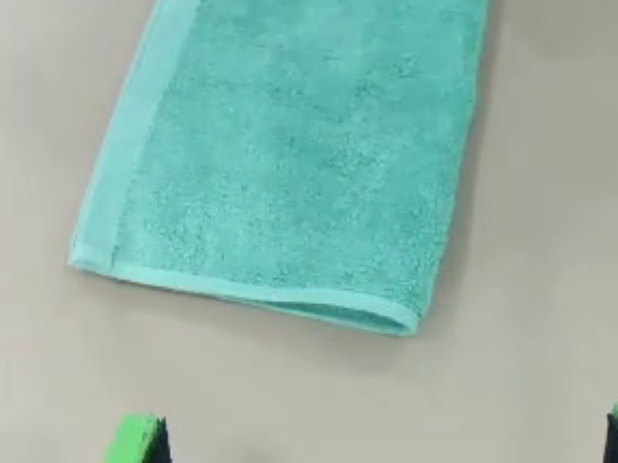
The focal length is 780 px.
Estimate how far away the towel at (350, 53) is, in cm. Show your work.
Actual size ≈ 17.9 cm
Edges: (153, 14), (476, 79)
Apparent size = sqrt((476 - 153)^2 + (79 - 14)^2) = 329 px
Distance from the camera = focal length * actual size / apparent size = 780 * 17.9 / 329 = 42.4 cm
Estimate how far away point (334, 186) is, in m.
0.370
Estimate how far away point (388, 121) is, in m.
0.386
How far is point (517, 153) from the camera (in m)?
0.383
